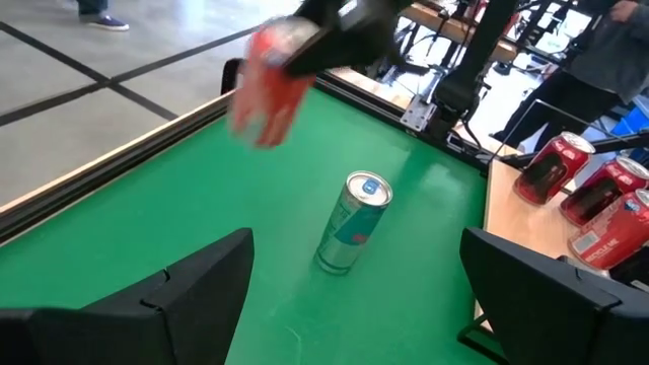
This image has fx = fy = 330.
### With a horizontal ruler's zero at the left edge of the photo, which has the smaller reading, the red can seen at (562, 158) or the blue-topped can seen at (366, 194)?
the blue-topped can

### If two balls were rolled at equal speed straight from the camera, one to the blue-topped can seen at (366, 194) and one to the red can seen at (562, 158), which object would be hit first, the blue-topped can seen at (366, 194) or the red can seen at (562, 158)?
the blue-topped can

### If a line-scan sensor read this frame column by column starting from the left edge, which would it capture first, the blue-topped can seen at (366, 194) or the red can seen at (562, 158)?
the blue-topped can

